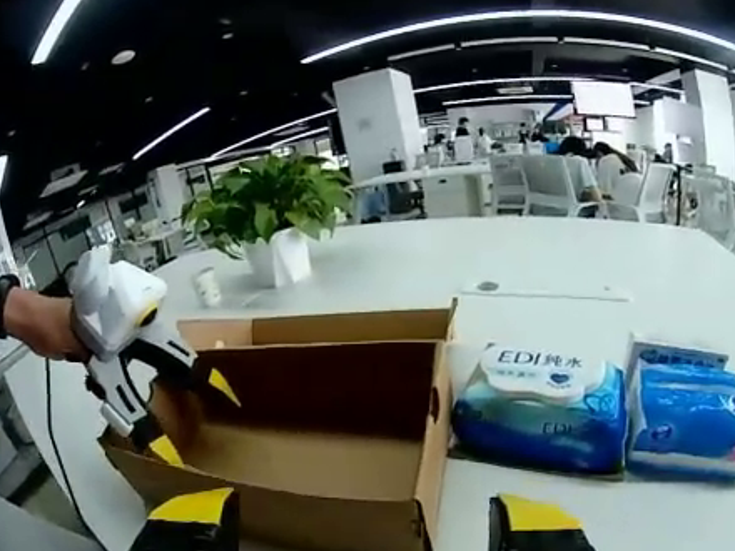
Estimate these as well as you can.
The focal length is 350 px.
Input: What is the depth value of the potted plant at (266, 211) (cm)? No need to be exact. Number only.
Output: 65
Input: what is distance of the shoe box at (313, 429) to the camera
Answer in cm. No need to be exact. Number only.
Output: 32
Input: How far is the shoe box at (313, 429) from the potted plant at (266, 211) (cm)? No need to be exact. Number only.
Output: 46
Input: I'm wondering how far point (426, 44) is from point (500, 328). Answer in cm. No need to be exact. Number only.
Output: 541
